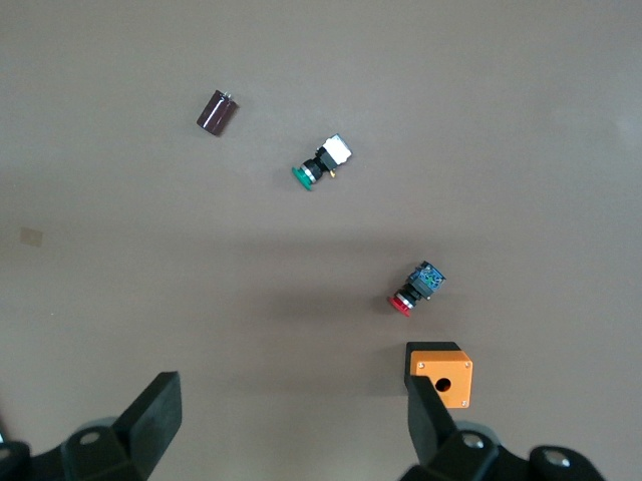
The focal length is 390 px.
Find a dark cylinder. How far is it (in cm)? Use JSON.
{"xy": [217, 111], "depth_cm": 49.7}
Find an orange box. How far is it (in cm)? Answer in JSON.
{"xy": [440, 373], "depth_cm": 52.8}
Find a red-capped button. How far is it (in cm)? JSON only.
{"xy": [416, 290], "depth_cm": 54.8}
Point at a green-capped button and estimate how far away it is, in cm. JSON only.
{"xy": [322, 164], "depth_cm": 51.3}
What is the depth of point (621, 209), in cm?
55.3
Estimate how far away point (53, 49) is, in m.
0.501
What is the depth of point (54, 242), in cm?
54.6
